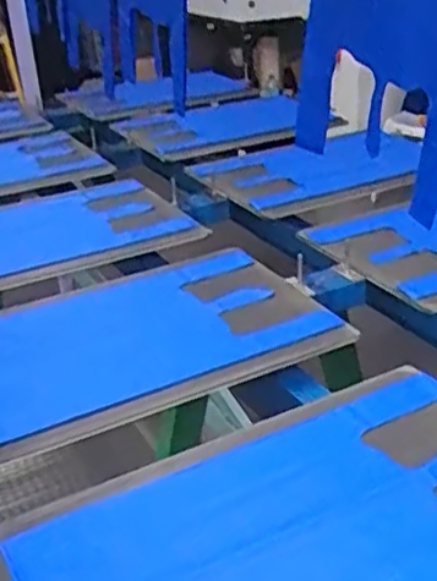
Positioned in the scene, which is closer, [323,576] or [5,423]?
[323,576]

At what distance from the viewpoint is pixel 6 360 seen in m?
1.127

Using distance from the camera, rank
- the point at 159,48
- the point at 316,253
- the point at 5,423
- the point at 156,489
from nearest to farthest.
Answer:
1. the point at 156,489
2. the point at 5,423
3. the point at 316,253
4. the point at 159,48

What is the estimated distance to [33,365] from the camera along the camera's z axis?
44.49 inches

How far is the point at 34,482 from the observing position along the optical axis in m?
2.222

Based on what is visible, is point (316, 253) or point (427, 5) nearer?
point (427, 5)

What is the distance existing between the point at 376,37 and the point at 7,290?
0.784 metres

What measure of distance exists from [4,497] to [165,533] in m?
1.524

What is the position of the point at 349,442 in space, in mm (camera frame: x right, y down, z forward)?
(161, 187, 924)

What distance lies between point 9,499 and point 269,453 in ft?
4.944

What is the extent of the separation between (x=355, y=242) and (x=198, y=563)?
83.5cm

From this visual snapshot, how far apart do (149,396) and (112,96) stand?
4.615ft

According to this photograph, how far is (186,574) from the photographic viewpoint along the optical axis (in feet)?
2.529

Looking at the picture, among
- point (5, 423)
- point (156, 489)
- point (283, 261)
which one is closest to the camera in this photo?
point (156, 489)

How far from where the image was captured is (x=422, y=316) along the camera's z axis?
127.0 centimetres

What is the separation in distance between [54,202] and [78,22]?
66.4 centimetres

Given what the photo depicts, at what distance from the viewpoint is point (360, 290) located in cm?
134.8

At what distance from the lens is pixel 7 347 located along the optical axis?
45.49 inches

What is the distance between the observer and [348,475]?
867 millimetres

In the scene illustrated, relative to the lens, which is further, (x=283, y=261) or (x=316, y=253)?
(x=283, y=261)

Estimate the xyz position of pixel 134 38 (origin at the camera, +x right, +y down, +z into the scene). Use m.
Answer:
(-0.195, -0.585, 1.811)

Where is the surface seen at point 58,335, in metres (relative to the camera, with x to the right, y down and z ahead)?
(-0.246, 0.070, 1.183)

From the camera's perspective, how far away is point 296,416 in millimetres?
993
